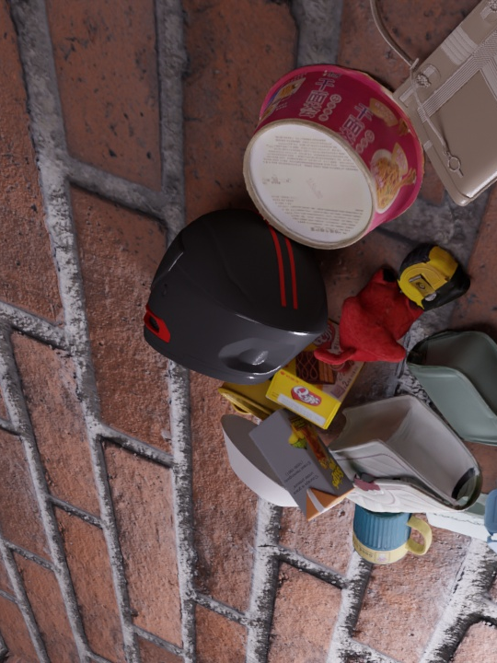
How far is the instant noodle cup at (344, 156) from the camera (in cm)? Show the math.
Endpoints: (330, 64), (330, 249)
Physical size ≈ 17.8 cm
Size in the image = 249 - 64 = 185 px
Focal length ≈ 840 px
Depth = focal length * physical size / size in the image = 840 * 17.8 / 185 = 80.8 cm
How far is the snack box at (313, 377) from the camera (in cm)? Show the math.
Endpoints: (337, 324), (289, 410)
Physical size ≈ 11.5 cm
Size in the image = sqrt((337 - 289)^2 + (410 - 324)^2) = 98 px
Depth = focal length * physical size / size in the image = 840 * 11.5 / 98 = 98.6 cm
